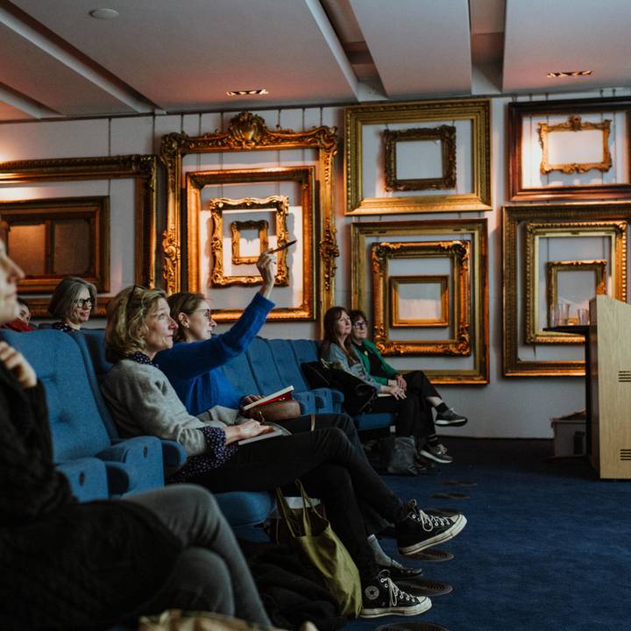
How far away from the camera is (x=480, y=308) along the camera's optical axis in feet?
25.0

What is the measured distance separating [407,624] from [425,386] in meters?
3.90

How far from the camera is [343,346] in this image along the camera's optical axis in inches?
255

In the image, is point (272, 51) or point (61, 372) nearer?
point (61, 372)

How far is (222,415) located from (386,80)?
476 centimetres

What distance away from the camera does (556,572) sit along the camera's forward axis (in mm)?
3268

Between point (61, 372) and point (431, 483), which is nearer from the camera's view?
point (61, 372)

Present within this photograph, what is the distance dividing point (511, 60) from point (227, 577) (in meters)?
6.04

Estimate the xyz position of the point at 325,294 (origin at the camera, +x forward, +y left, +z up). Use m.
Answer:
(7.79, -0.09, 0.19)

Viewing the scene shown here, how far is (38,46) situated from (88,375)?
447cm

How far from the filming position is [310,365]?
5770 millimetres

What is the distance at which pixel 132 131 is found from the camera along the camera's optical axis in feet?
26.9

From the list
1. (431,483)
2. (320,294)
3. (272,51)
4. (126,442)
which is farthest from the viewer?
(320,294)

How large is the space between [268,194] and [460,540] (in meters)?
4.71

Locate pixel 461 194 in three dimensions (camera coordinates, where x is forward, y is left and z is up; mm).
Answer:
(7660, -1242, 1033)

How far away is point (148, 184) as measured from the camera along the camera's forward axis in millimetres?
8086

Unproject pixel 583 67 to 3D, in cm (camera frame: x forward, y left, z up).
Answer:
(706, -210, 194)

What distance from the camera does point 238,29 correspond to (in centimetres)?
612

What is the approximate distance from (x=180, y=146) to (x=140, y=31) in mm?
1960

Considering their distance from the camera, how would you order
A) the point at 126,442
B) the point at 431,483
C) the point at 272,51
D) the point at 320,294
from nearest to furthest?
the point at 126,442 < the point at 431,483 < the point at 272,51 < the point at 320,294

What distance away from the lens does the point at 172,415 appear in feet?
8.82

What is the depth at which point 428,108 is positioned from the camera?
773 centimetres
